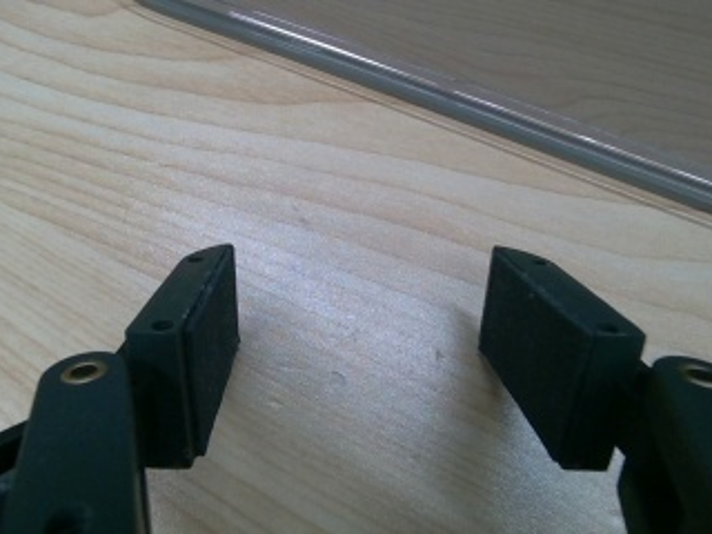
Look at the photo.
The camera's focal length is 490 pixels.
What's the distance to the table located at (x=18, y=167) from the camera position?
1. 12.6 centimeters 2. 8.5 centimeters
1.

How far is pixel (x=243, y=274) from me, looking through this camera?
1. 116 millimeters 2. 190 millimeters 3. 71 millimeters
1.

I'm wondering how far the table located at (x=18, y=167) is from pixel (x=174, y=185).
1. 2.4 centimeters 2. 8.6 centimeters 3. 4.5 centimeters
3.

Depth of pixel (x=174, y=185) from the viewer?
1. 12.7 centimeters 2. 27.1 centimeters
1.

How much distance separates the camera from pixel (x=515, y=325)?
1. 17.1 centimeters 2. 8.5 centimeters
2.

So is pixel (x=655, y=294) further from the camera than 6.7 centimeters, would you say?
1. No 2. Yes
2.

